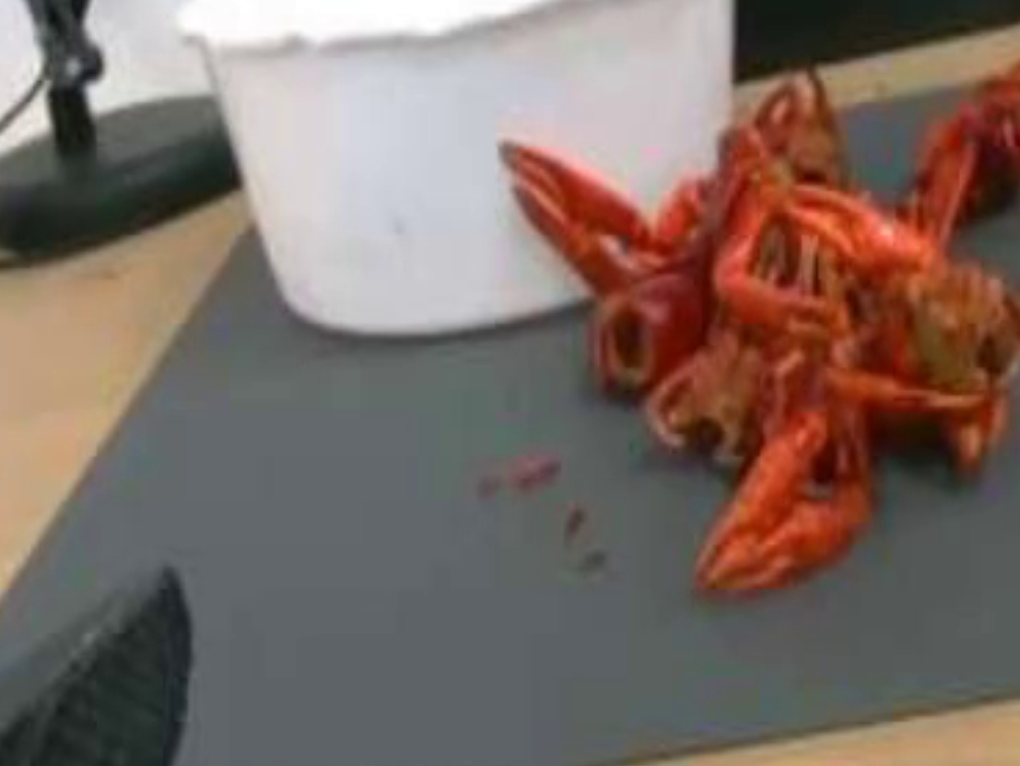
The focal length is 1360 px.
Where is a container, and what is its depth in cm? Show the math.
Pixel: (548, 15)
Opposite edges: (245, 178), (731, 46)
Size in pixels = sqrt((731 - 245)**2 + (178 - 46)**2) = 504 px
Actual size ~ 17.9 cm
Depth = focal length * actual size / size in pixels = 1360 * 17.9 / 504 = 48.3 cm
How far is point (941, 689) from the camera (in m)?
0.286
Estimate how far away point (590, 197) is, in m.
0.456
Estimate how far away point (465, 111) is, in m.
0.448
